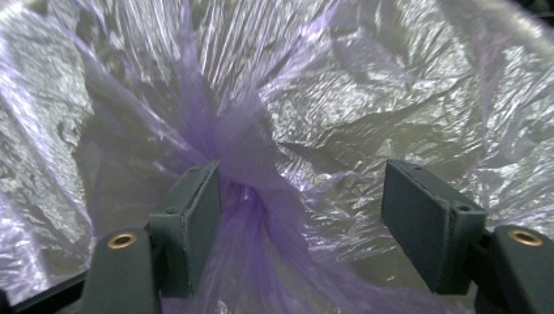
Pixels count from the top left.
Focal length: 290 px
Q1. Give me the direct distance from the surface at 111,270 to the surface at 119,298. No need to be exact.
A1. 1 cm

Q2. In this picture, how far from the camera is the surface at 111,270?
(A) 3 cm
(B) 6 cm
A2. B

Q3. Looking at this photo, what's the depth of the surface at 119,298?
(A) 8 cm
(B) 5 cm
(C) 13 cm
A3. B

